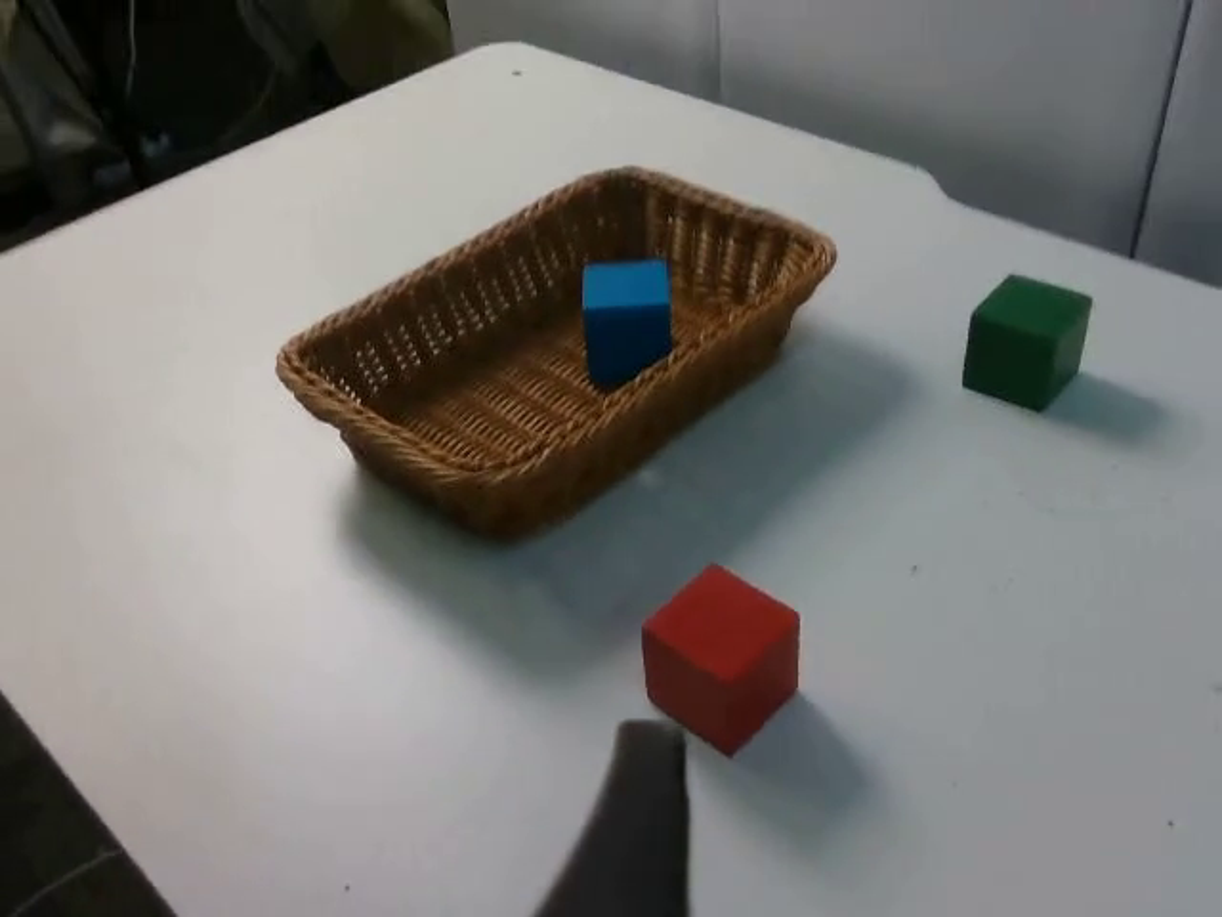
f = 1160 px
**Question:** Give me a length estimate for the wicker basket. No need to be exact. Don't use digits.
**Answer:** Thirty centimetres.

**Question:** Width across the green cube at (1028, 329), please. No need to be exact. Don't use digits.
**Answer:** Seven centimetres.

